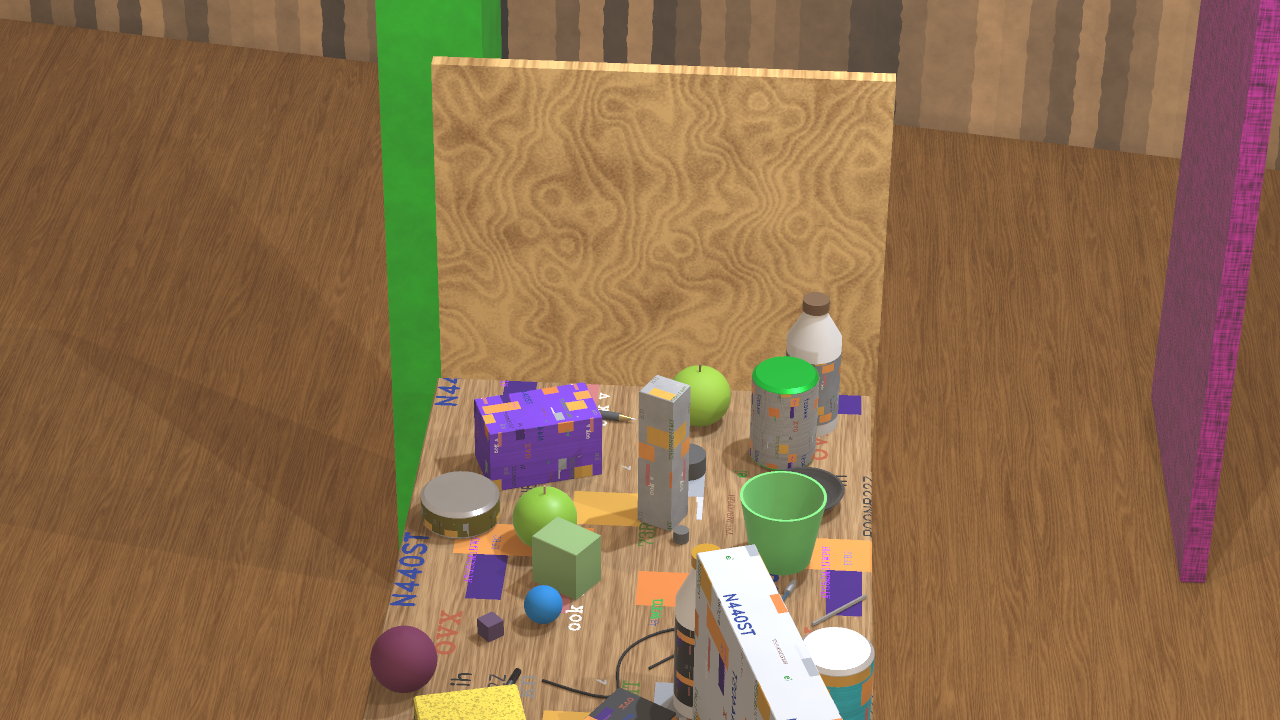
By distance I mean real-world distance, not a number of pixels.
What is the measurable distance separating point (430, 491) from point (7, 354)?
2144 mm

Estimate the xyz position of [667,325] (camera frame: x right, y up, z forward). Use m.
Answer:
(0.033, 0.041, 3.441)

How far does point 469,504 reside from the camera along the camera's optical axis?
3.105 m

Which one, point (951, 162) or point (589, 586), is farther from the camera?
point (951, 162)

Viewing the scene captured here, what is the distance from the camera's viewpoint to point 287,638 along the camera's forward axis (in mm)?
4412

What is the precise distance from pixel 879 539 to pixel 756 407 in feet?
4.878

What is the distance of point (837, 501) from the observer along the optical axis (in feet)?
10.314

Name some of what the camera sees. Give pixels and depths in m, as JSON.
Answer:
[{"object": "cap", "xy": [681, 534], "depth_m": 3.099}, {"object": "can", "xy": [783, 413], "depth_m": 3.177}]

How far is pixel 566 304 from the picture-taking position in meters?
3.434

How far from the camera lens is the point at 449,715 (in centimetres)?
282.1

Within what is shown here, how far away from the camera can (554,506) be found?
306.2cm

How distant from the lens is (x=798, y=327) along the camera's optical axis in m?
3.228

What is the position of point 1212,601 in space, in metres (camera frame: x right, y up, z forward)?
(0.891, -0.376, 4.512)

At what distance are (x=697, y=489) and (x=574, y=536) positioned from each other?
0.223 m

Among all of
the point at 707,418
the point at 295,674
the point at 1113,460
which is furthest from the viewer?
the point at 1113,460

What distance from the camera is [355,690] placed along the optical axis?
430.9 centimetres

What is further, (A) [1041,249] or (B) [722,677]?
(A) [1041,249]

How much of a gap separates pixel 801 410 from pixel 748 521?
0.192 m
